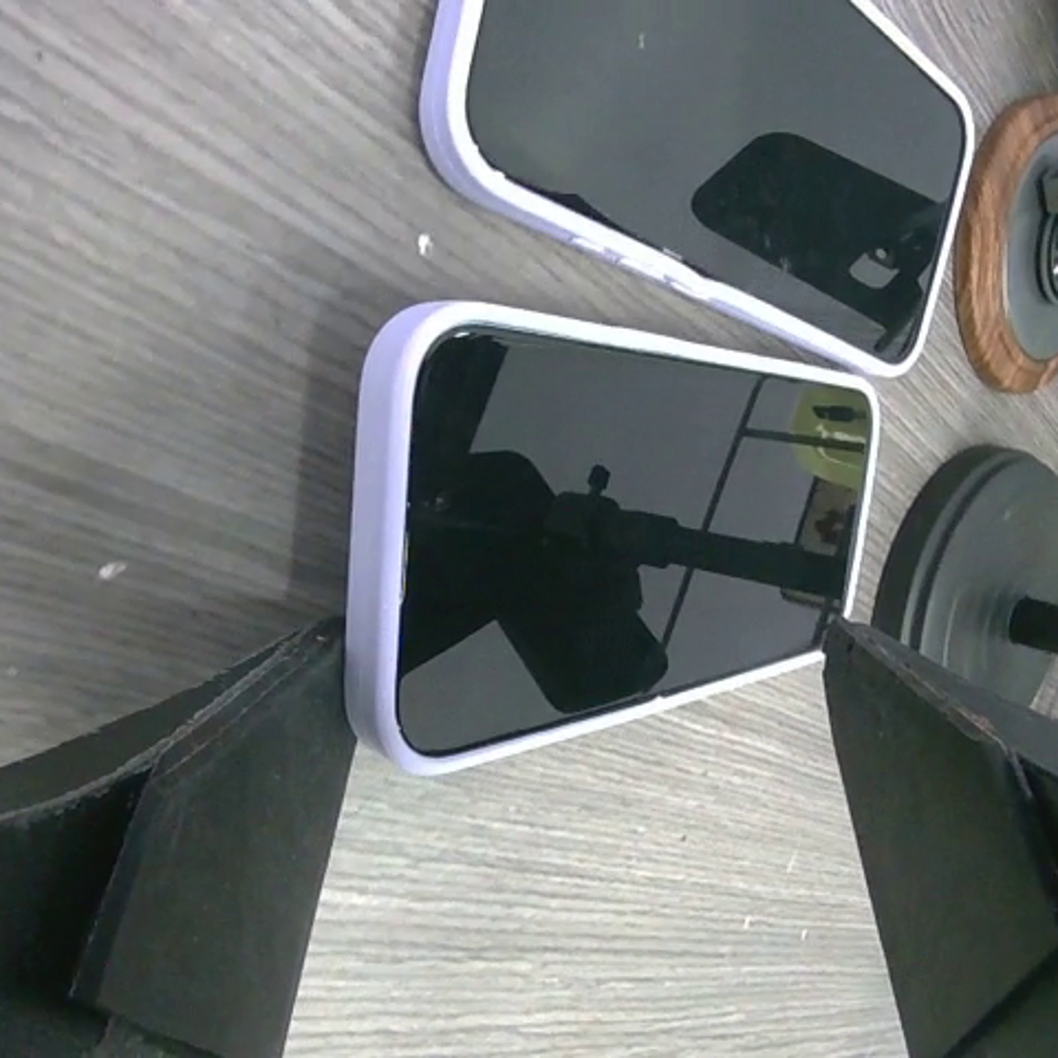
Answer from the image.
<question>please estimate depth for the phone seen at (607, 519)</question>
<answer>6.4 inches</answer>
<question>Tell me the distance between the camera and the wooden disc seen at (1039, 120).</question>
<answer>10.2 inches</answer>
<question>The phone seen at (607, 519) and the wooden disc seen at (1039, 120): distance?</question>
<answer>8.0 inches</answer>
